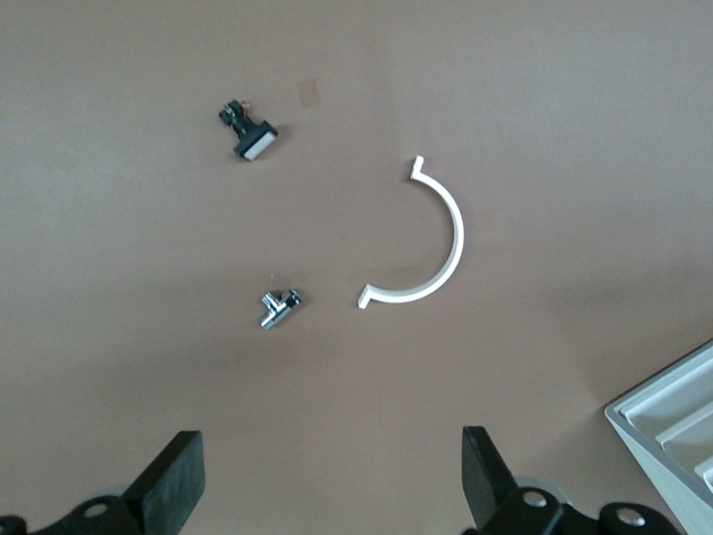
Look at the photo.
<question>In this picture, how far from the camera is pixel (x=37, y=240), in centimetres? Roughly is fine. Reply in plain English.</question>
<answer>Pixel (x=37, y=240) lies at roughly 56 cm from the camera.</answer>
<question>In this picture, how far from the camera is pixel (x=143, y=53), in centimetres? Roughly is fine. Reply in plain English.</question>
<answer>Pixel (x=143, y=53) lies at roughly 51 cm from the camera.</answer>
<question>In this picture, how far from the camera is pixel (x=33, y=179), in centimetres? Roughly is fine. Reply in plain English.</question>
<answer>Pixel (x=33, y=179) lies at roughly 54 cm from the camera.</answer>
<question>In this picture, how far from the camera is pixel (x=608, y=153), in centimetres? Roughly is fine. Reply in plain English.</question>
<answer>Pixel (x=608, y=153) lies at roughly 53 cm from the camera.</answer>
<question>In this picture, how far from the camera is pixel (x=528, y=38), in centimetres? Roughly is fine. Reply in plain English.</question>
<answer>Pixel (x=528, y=38) lies at roughly 50 cm from the camera.</answer>
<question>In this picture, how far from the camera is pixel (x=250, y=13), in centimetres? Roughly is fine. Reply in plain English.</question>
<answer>Pixel (x=250, y=13) lies at roughly 50 cm from the camera.</answer>
